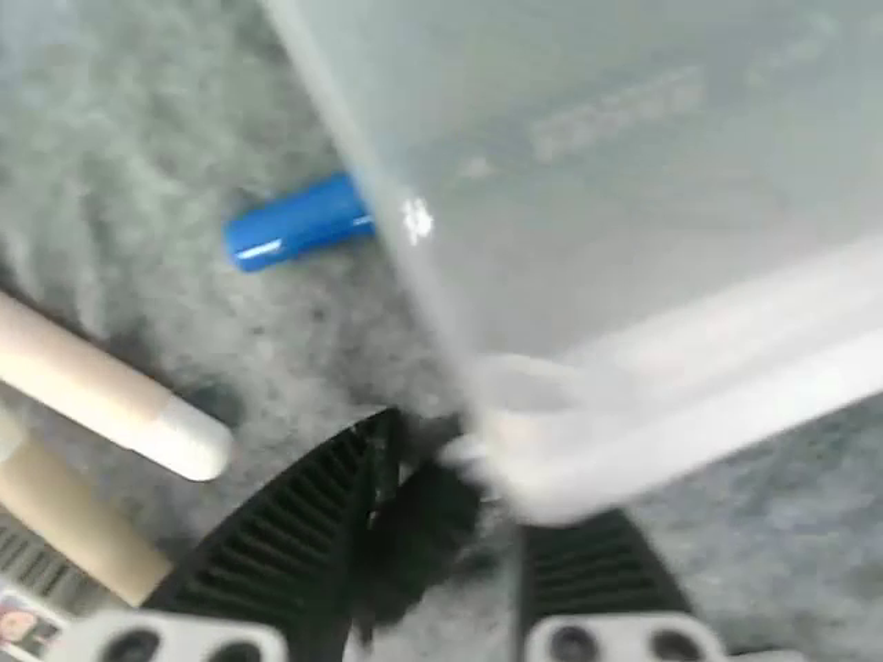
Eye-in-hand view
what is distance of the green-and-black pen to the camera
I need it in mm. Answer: I can't spot any green-and-black pen.
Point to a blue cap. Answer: x=298, y=219
